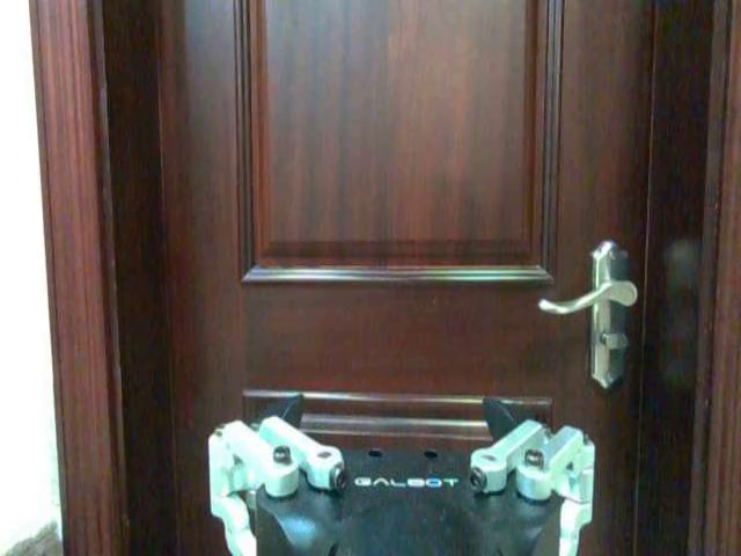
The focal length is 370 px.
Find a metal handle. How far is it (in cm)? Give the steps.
Location: (621, 292)
Opposite edges: (538, 304), (636, 291)
Size in pixels = sqrt((636 - 538)^2 + (304 - 291)^2) = 99 px
Actual size: about 11.6 cm
Distance = focal length * actual size / size in pixels = 370 * 11.6 / 99 = 43.4 cm
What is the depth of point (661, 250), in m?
0.463
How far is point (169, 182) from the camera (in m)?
0.550
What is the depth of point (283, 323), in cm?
54.7
